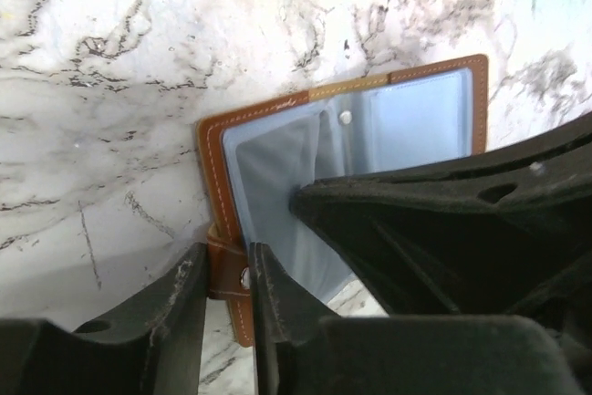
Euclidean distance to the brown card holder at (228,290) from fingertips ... 2.2 centimeters
